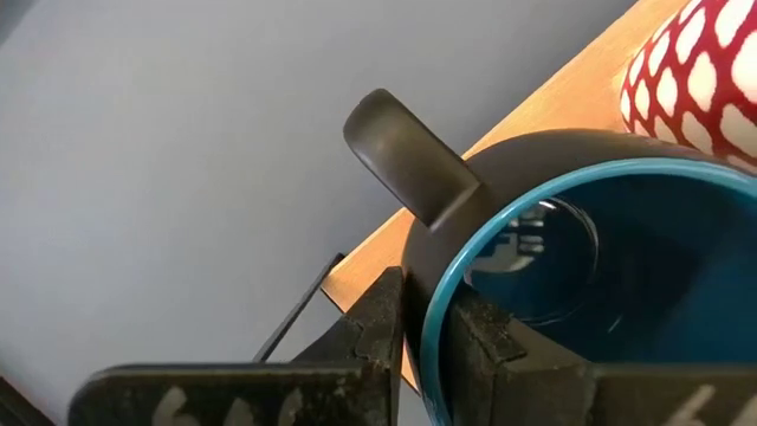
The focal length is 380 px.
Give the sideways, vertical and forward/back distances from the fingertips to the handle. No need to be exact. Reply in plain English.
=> Shift 0.00 m to the left, 0.04 m up and 0.01 m back.
